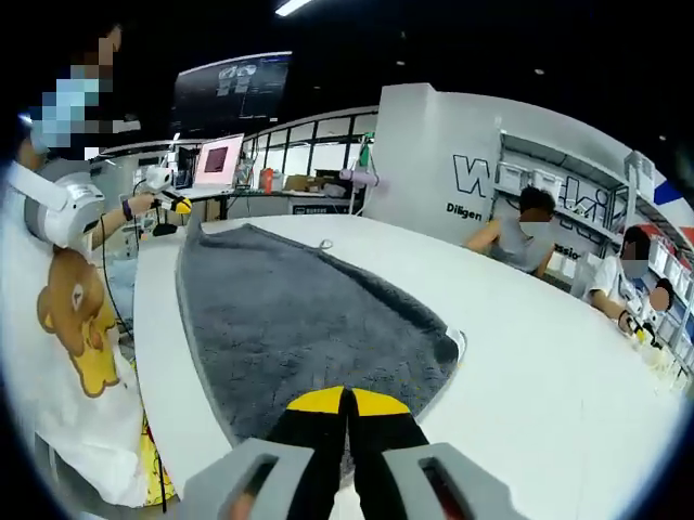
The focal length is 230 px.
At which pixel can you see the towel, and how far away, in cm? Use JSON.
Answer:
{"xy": [293, 314], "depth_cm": 30.2}

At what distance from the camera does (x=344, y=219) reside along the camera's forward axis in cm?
118.9

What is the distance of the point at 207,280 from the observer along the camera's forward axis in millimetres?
355

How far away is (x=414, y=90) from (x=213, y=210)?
11.126 feet

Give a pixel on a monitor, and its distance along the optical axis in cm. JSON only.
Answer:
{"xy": [217, 160], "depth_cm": 79.5}

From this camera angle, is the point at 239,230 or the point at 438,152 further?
the point at 438,152

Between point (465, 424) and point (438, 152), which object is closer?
point (465, 424)

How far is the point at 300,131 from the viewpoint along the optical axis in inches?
177.09

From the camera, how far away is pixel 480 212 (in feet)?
8.614

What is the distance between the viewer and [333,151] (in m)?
4.109

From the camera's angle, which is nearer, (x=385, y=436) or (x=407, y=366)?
(x=385, y=436)

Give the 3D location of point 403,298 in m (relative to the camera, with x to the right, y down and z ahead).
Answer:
(0.085, 0.030, 0.346)

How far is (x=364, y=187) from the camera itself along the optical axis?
10.768 feet

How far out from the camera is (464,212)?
2768mm

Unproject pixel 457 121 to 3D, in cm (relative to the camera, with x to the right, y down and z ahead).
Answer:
(151.0, -220.3, 237.0)

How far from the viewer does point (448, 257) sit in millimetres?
774

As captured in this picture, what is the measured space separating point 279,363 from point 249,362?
3.1 centimetres

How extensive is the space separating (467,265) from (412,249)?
20.5 cm

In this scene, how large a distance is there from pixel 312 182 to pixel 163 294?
3.199 m

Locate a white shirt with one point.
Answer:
(65, 325)
